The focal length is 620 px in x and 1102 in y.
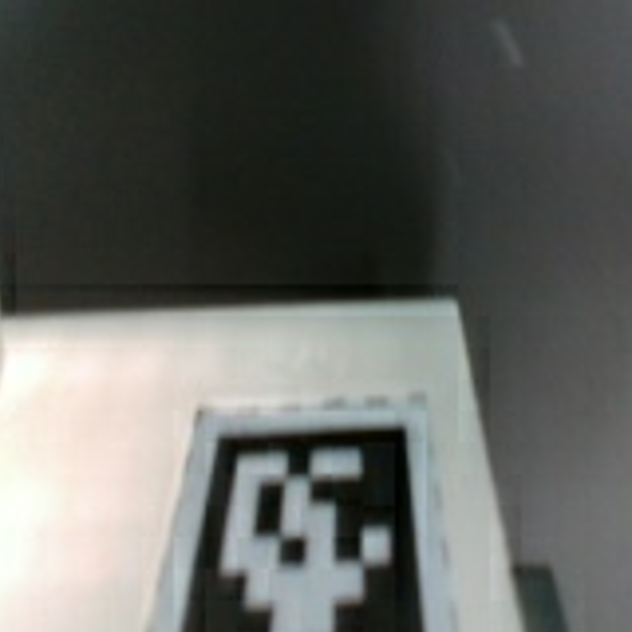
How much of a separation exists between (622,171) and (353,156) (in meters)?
0.04

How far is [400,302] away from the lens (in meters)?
0.10

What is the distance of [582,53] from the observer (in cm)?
8.5

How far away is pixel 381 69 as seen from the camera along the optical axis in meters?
0.09

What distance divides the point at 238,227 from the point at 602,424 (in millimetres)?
62

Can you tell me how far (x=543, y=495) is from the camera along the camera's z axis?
0.10 m

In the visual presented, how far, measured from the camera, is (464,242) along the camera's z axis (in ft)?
0.31

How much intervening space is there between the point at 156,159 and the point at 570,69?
0.200ft

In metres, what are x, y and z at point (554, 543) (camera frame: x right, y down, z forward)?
(0.042, 0.022, 0.107)

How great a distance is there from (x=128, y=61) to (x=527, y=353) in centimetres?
6.6

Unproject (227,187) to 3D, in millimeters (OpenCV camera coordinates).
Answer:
(-13, -11, 95)

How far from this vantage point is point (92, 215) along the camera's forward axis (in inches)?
3.91

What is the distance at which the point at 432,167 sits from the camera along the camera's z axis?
92 millimetres

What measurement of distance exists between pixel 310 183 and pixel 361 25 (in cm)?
1.6

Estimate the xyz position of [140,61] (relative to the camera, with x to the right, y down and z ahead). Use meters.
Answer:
(-0.025, -0.021, 0.092)

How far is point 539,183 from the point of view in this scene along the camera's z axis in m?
0.09

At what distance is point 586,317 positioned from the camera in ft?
0.32
